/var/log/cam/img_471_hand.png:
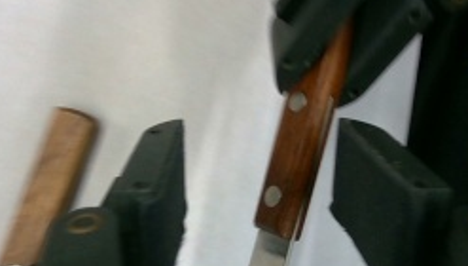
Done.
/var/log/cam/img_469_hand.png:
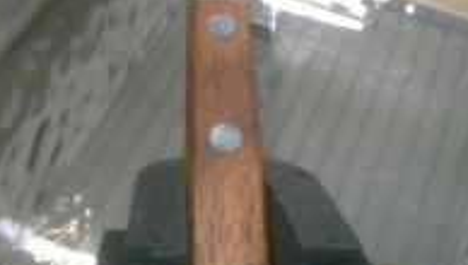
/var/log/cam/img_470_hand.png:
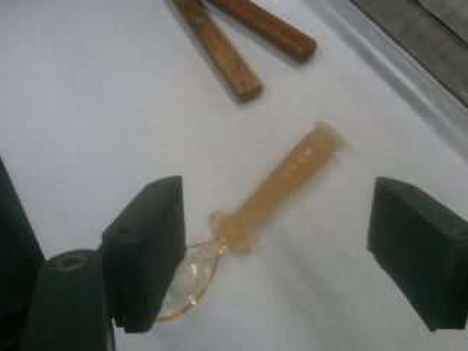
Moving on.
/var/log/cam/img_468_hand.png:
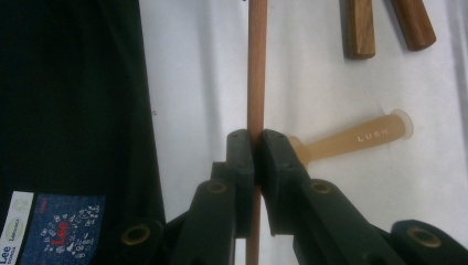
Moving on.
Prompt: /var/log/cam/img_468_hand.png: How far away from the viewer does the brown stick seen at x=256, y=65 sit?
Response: About 85 mm

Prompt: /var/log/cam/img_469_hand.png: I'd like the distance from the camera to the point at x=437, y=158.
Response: About 225 mm

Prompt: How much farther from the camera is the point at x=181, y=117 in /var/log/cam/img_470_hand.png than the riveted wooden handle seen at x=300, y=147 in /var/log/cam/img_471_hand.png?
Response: 78 mm

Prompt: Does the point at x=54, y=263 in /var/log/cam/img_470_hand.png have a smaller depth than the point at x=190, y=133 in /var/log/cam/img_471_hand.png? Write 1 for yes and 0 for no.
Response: 1

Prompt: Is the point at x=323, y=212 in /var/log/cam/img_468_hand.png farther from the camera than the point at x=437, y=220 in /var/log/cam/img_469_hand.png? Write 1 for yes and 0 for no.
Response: 0

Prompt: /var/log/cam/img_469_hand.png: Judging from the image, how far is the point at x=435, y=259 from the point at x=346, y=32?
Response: About 113 mm

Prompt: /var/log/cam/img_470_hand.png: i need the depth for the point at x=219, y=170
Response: About 180 mm

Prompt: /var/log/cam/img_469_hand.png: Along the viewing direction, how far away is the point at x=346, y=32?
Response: About 259 mm

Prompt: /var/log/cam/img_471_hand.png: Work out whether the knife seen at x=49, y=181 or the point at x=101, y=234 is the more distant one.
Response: The knife seen at x=49, y=181

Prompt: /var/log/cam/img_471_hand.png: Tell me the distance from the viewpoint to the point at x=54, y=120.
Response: About 151 mm

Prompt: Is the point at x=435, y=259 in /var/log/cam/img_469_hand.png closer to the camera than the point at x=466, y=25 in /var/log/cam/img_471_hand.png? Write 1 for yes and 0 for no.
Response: 1

